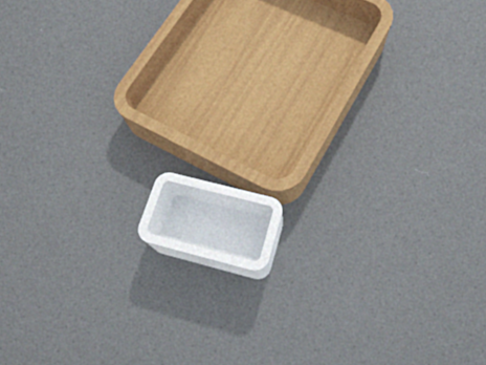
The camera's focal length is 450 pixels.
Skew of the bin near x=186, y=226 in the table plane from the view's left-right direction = 16°
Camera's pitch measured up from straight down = 22°
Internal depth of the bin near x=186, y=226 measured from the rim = 2.8 cm
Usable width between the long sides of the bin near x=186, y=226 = 3.8 cm
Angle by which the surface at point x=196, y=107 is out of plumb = 90°
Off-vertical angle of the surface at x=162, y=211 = 1°
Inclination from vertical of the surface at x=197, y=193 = 0°
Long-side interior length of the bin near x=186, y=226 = 7.6 cm
